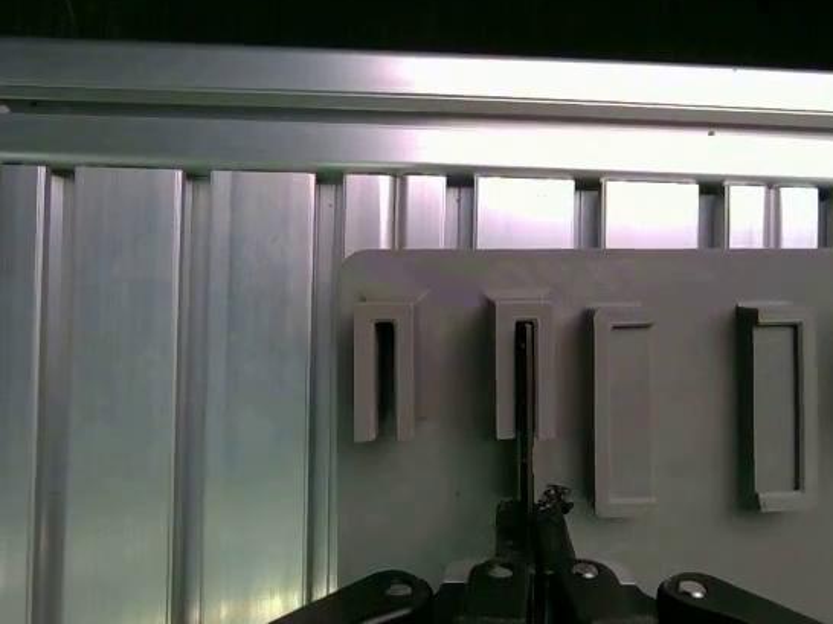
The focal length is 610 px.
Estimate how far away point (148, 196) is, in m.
0.179
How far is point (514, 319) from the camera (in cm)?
16.4
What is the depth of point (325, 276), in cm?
18.2
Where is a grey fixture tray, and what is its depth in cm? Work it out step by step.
Position in the image: (757, 414)
Edges: (656, 252), (656, 583)
Size in pixels = 583 - 252 = 331 px
True size ≈ 10.1 cm
Distance = focal length · true size / size in pixels = 610 · 10.1 / 331 = 18.6 cm
